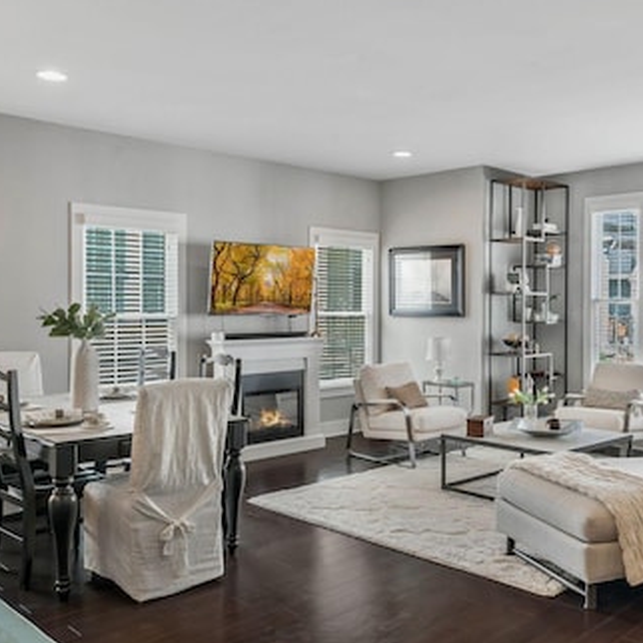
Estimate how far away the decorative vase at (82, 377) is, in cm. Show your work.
Edges: (84, 340), (84, 415)
True size ≈ 40.2 cm
Apparent size = 415 − 340 = 75 px
Focal length ≈ 740 px
Depth = focal length × true size / apparent size = 740 × 40.2 / 75 = 396.6 cm
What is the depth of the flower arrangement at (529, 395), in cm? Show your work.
Edges: (507, 396), (555, 394)
True size ≈ 36.1 cm
Apparent size = √((555 − 507)² + (396 − 394)²) = 48 px
Depth = focal length × true size / apparent size = 740 × 36.1 / 48 = 556.5 cm
